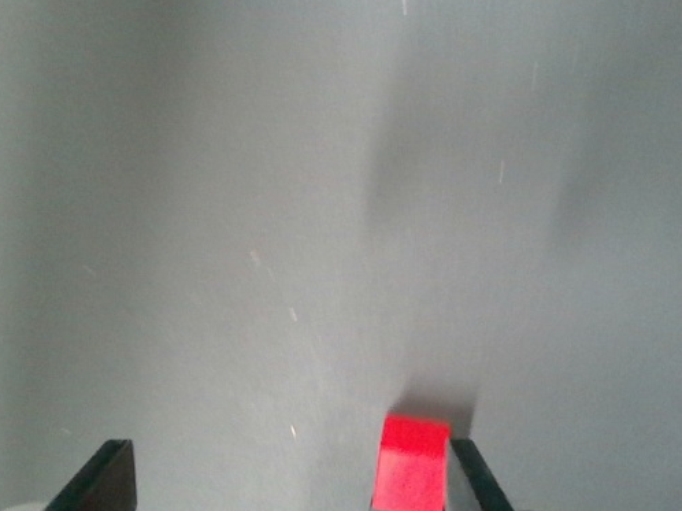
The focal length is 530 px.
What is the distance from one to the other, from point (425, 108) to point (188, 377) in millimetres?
197

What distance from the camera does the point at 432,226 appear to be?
264 mm

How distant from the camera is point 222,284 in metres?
0.290

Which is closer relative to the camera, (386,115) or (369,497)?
(386,115)

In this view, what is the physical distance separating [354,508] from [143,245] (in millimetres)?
191

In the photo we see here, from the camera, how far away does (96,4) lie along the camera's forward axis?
0.277 m

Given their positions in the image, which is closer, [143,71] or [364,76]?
[364,76]

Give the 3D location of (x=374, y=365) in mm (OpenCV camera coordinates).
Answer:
(18, 58, 281)

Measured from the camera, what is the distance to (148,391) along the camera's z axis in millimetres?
311

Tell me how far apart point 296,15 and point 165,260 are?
0.147 meters

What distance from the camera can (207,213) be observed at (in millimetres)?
285

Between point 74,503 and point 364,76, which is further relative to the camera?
point 364,76

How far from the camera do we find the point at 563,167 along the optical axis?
0.248 m

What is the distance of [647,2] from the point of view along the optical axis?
231 mm

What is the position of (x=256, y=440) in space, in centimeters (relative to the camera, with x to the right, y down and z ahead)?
(-4.9, 10.8, 30.2)

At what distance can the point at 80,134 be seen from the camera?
291 millimetres

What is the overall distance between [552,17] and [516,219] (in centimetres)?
9.0
